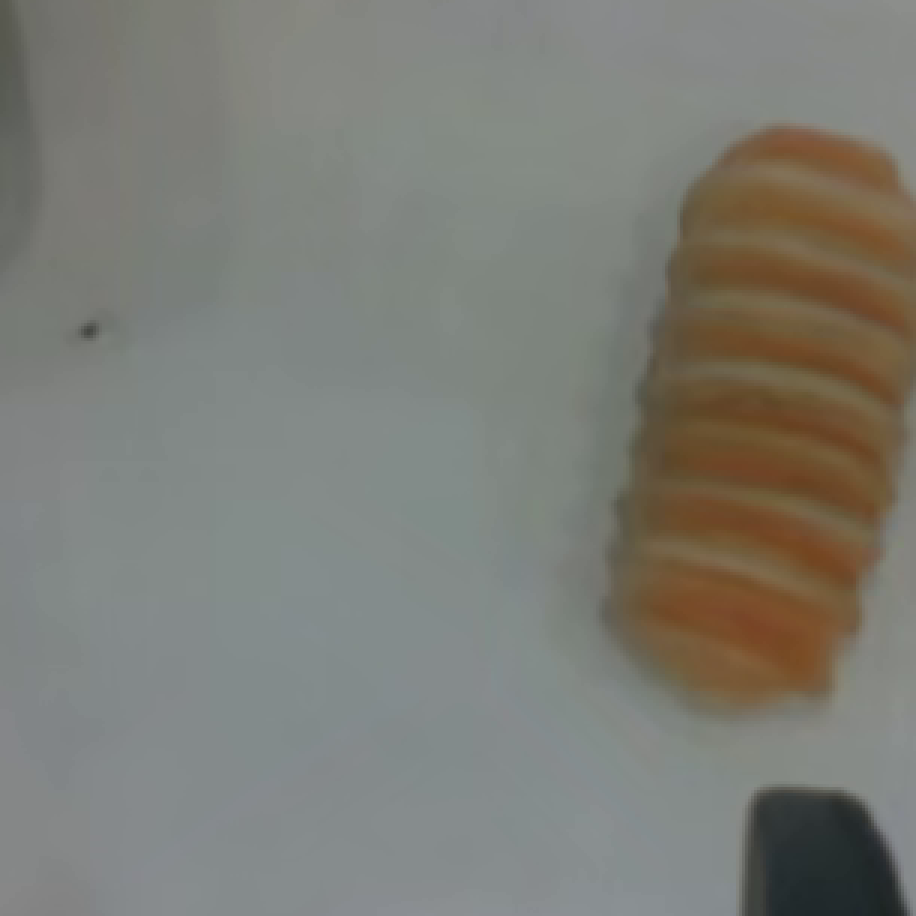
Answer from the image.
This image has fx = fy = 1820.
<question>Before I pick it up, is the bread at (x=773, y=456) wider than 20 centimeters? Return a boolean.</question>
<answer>false</answer>
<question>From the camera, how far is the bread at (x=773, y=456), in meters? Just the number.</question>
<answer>0.41</answer>
